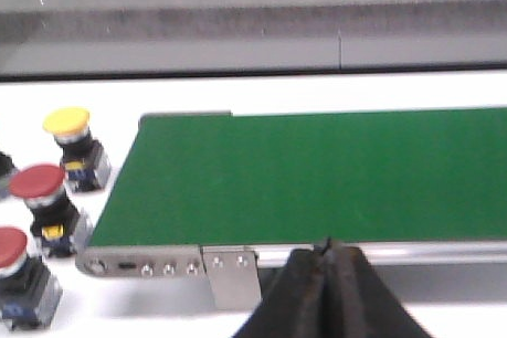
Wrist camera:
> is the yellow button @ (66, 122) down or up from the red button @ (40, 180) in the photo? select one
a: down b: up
b: up
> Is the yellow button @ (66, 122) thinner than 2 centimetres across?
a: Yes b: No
b: No
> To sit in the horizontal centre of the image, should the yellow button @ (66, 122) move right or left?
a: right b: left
a: right
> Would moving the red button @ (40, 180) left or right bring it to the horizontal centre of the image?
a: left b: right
b: right
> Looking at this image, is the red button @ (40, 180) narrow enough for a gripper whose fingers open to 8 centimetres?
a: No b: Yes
b: Yes
